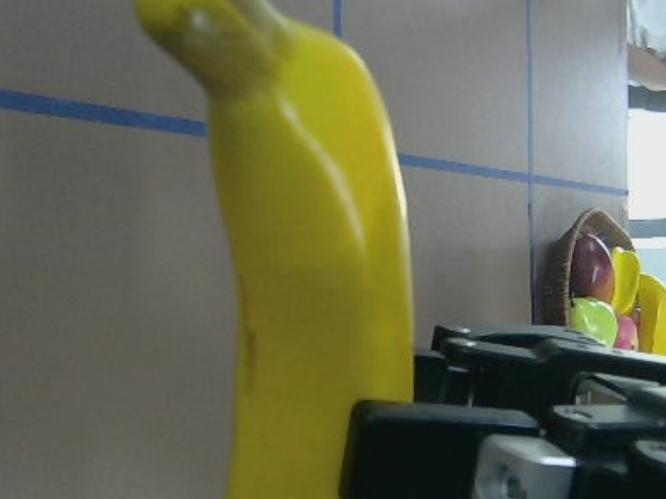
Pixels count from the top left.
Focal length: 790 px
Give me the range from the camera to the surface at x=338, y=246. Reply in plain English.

Its depth is about 5.8 inches.

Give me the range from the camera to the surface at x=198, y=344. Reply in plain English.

Its depth is about 20.2 inches.

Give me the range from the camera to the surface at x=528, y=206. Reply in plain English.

Its depth is about 37.7 inches.

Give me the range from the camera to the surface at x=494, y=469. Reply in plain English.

Its depth is about 5.6 inches.

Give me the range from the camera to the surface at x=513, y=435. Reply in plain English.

Its depth is about 6.0 inches.

